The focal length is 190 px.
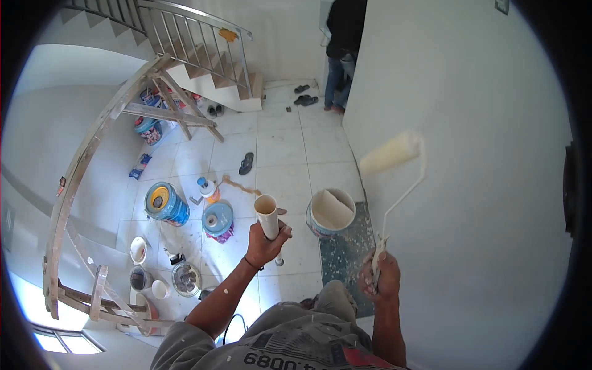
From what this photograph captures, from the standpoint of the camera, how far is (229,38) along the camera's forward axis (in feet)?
4.368

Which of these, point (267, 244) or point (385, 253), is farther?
point (267, 244)

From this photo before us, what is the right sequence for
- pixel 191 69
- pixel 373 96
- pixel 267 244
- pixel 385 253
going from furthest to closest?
pixel 191 69 > pixel 373 96 > pixel 267 244 > pixel 385 253

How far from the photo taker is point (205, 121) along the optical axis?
1.559m

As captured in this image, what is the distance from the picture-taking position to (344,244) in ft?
4.894

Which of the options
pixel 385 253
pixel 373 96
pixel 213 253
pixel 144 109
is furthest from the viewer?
pixel 213 253

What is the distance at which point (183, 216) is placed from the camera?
1538mm

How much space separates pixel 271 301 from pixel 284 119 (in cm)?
191.9

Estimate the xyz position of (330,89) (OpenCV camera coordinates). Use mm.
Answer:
(491, -1219, 2022)

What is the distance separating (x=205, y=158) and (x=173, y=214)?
0.775 m

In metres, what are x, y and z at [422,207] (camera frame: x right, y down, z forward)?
(0.766, 0.099, 0.895)

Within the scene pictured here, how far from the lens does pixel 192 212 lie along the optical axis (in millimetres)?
1658

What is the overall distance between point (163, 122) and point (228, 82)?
1.330 m

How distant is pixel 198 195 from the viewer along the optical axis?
5.633 ft

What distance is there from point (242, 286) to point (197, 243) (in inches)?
53.39

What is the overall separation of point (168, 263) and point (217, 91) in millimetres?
1975

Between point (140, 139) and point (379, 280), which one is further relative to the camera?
point (140, 139)

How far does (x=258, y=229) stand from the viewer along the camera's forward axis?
381mm

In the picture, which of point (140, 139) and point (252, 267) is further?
point (140, 139)

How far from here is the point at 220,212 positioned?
1577mm

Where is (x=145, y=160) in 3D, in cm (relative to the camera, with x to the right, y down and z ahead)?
(-191.6, -39.5, 195.7)

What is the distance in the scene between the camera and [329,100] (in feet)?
6.967

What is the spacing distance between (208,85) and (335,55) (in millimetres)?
1506
